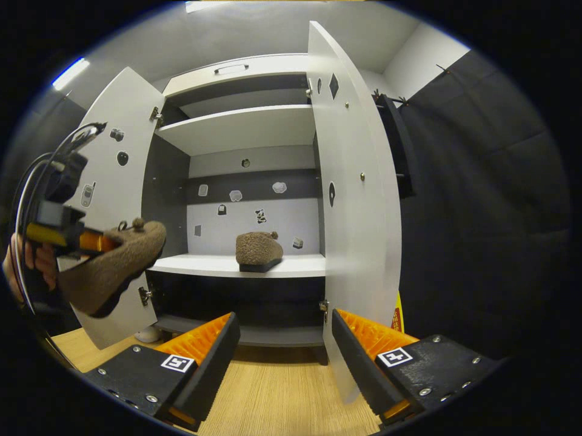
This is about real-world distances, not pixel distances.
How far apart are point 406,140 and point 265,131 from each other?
73.5 centimetres

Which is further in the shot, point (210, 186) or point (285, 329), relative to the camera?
point (210, 186)

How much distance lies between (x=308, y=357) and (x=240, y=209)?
2.028ft

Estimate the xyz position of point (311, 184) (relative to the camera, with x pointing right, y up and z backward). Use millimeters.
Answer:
(80, 144, -717)

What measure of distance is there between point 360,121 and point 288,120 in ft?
1.36

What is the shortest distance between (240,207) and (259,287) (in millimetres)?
341

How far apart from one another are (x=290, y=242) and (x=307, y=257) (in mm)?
139

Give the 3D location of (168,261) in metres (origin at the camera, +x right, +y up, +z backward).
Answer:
(-0.364, -0.145, -0.476)

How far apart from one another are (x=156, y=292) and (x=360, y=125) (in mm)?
642

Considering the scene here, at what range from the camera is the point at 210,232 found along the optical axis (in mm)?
702

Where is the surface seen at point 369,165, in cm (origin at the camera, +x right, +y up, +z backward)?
(6.8, 5.1, -15.1)

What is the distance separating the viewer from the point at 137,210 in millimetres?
381

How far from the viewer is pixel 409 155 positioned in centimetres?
78.3

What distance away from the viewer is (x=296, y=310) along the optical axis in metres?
0.54

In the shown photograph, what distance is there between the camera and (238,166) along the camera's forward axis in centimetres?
70.8

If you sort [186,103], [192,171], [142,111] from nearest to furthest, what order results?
1. [142,111]
2. [186,103]
3. [192,171]

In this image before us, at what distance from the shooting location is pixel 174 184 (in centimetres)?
57.9

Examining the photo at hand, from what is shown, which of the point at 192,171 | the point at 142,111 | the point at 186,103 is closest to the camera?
the point at 142,111

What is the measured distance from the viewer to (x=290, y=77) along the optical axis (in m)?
0.43

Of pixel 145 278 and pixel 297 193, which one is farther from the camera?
pixel 297 193

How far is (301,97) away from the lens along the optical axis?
552 millimetres

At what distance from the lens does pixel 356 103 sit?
148 mm

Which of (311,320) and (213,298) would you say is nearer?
(311,320)
